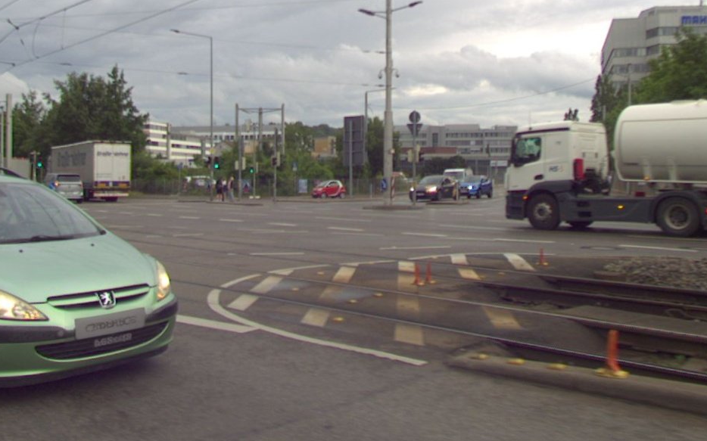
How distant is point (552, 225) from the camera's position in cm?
2181

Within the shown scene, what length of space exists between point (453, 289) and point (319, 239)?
9464mm

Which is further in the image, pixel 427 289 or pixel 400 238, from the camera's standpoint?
pixel 400 238

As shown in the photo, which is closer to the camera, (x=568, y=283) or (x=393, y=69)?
(x=568, y=283)

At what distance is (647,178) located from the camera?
20206mm

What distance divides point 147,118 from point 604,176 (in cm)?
5976

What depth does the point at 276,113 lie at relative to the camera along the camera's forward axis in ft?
228

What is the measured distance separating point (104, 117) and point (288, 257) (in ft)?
202

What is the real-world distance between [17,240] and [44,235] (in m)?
0.46

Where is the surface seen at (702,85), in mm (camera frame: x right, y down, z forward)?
(17766, -6763, 39628)

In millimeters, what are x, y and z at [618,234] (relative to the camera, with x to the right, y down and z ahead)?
(7161, 346, 21306)

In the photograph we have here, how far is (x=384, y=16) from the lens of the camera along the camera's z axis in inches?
1422

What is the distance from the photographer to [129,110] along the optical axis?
72.7m

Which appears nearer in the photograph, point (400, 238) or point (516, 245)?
point (516, 245)

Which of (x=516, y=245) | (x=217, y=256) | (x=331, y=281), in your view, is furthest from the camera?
(x=516, y=245)

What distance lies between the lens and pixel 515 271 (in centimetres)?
1258

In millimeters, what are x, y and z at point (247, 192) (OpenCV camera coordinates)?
(-9514, -2430, 67159)

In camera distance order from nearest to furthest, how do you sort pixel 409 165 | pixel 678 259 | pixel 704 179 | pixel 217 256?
pixel 678 259 → pixel 217 256 → pixel 704 179 → pixel 409 165

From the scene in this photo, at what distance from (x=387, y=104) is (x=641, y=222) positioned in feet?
58.4

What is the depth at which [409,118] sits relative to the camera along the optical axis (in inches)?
1506

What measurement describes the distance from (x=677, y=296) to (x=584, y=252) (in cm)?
504

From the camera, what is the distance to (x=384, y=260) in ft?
47.3

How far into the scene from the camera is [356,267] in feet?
44.3
